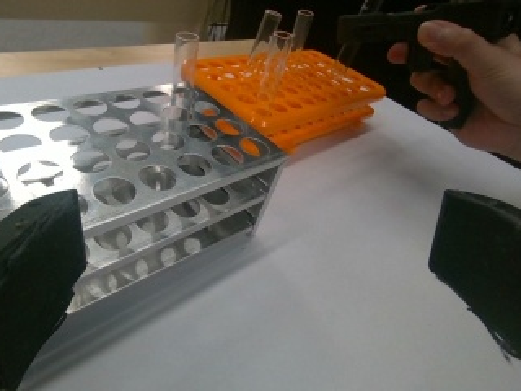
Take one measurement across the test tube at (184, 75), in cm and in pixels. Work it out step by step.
True span ≈ 4.8 cm
Endpoints: (182, 106), (187, 31)
Span in pixels = √((187 − 182)² + (106 − 31)²) = 75 px
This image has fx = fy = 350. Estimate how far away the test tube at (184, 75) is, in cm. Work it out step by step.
Depth = focal length × true span ÷ span in pixels = 350 × 4.8 ÷ 75 = 22.4 cm
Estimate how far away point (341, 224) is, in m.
0.30
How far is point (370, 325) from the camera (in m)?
0.23
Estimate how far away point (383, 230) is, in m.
0.30
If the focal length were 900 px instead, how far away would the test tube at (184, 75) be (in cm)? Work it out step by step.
Depth = focal length × true span ÷ span in pixels = 900 × 4.8 ÷ 75 = 57.6 cm
